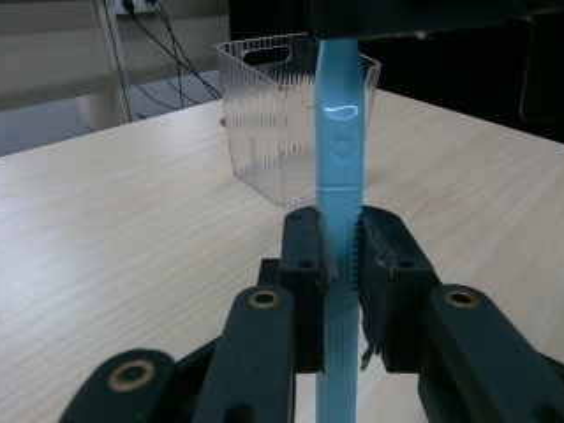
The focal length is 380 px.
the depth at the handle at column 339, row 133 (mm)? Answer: 81 millimetres
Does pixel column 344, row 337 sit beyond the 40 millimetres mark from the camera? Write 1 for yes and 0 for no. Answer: 1
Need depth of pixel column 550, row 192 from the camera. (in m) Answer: 0.350 metres
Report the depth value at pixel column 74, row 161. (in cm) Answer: 39.0 centimetres
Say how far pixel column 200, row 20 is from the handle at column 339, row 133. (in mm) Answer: 1751 millimetres
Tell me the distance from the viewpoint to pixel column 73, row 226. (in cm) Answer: 30.2 centimetres
